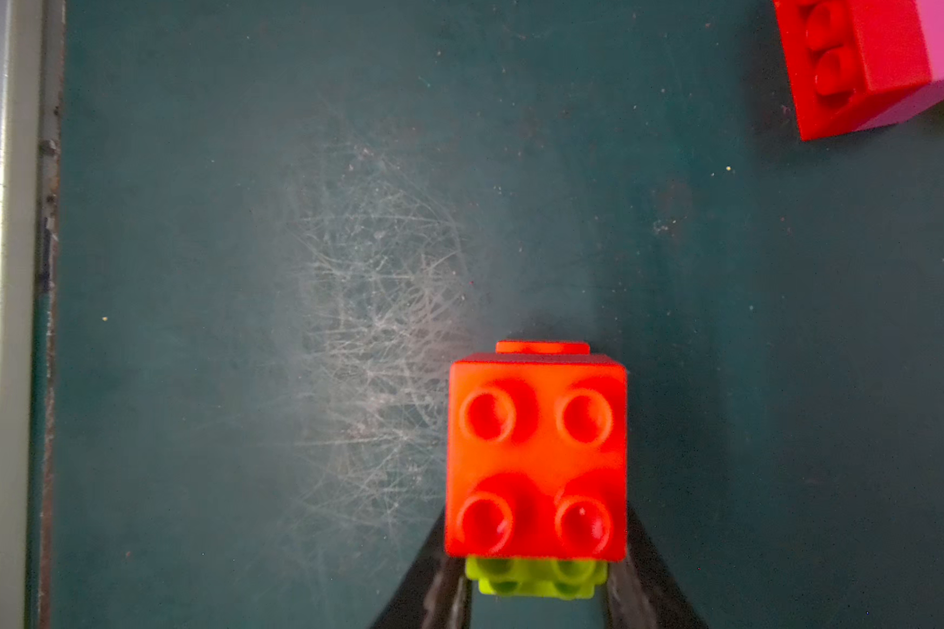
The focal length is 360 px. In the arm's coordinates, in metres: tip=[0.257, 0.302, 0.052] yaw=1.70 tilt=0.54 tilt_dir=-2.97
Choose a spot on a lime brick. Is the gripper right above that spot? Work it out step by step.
Lime brick: pixel (537, 581)
Where the gripper would land: (529, 449)
Offset right in the image ≈ 0.002 m
Offset up in the image ≈ -0.007 m
Image right, in the arm's axes = (cos(yaw), sin(yaw)) = (cos(1.70), sin(1.70)) = (-0.129, 0.992)
Image up, in the arm's axes = (-sin(yaw), cos(yaw)) = (-0.992, -0.129)
Move = offset right * image right + offset up * image up = 0.002 * (-0.129, 0.992) + (-0.007) * (-0.992, -0.129) = (0.007, 0.003) m
New position = tip + move = (0.257, 0.302) + (0.007, 0.003) = (0.264, 0.305) m
Length of the move = sqrt(0.007^2 + 0.003^2) = 0.008 m
Lined up (within 0.02 m)? 0.008 < 0.02, so yes
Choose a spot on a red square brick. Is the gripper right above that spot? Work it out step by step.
Red square brick: pixel (537, 458)
Where the gripper would land: (529, 449)
Offset right in the image ≈ 0.003 m
Offset up in the image ≈ 0.021 m (measured in the arm's xy plane; from this camera angle, the point appears below the landing spot)
Image right, in the arm's axes = (cos(yaw), sin(yaw)) = (cos(1.70), sin(1.70)) = (-0.129, 0.992)
Image up, in the arm's axes = (-sin(yaw), cos(yaw)) = (-0.992, -0.129)
Move = offset right * image right + offset up * image up = 0.003 * (-0.129, 0.992) + 0.021 * (-0.992, -0.129) = (-0.021, 0.000) m
New position = tip + move = (0.257, 0.302) + (-0.021, 0.000) = (0.236, 0.302) m
Length of the move = sqrt((-0.021)^2 + 0.000^2) = 0.021 m
Lined up (within 0.02 m)? 0.021 >= 0.02, so no
